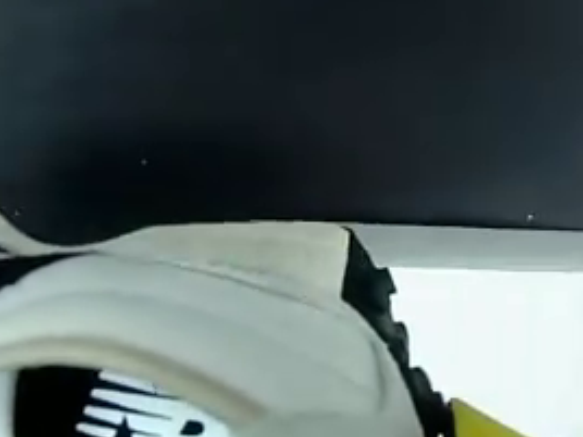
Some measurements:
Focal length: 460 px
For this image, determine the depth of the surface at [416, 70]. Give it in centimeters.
About 40.5 cm.
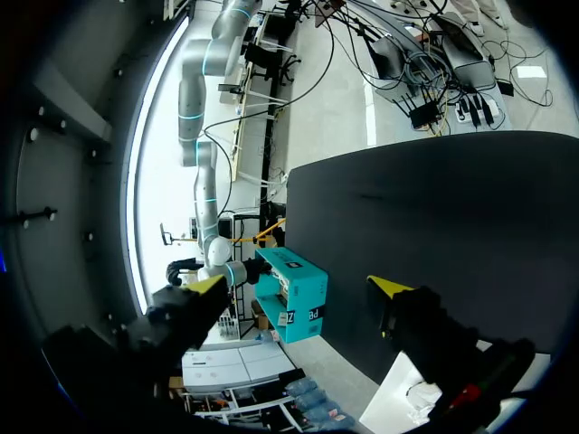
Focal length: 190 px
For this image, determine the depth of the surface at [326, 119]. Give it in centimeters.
About 193.9 cm.
